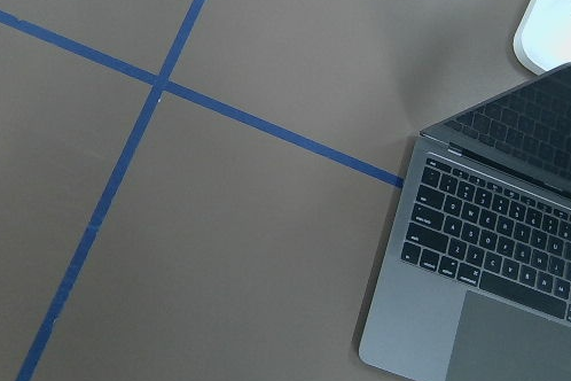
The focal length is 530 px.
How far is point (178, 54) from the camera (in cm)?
49.4
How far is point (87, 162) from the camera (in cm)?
45.7
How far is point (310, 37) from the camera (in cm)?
52.4
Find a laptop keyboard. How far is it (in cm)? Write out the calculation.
Position in the image: (480, 232)
Endpoints: (520, 303), (555, 208)
Apparent span = sqrt((555 - 520)^2 + (303 - 208)^2) = 101 px
Physical span: about 10.1 cm
Depth = focal length * physical span / apparent span = 530 * 10.1 / 101 = 53.0 cm
